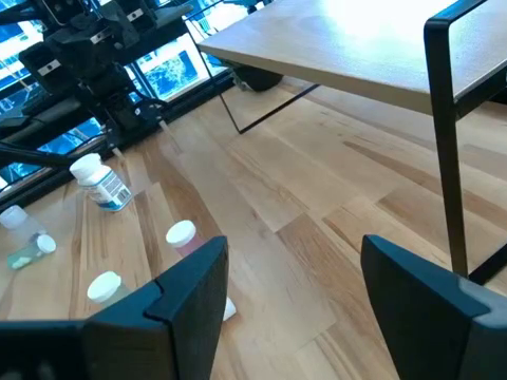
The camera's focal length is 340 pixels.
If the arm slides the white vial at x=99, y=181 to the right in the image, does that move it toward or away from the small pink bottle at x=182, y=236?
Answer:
Toward
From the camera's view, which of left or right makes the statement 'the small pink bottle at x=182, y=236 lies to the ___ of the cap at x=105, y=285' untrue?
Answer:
Left
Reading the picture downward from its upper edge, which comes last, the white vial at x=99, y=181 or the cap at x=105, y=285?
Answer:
The cap
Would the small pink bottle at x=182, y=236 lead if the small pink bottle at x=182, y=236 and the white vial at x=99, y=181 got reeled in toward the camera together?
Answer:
Yes
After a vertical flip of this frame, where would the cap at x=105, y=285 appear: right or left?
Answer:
Left
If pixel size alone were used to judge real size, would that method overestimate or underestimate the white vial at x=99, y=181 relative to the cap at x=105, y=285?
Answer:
Underestimate
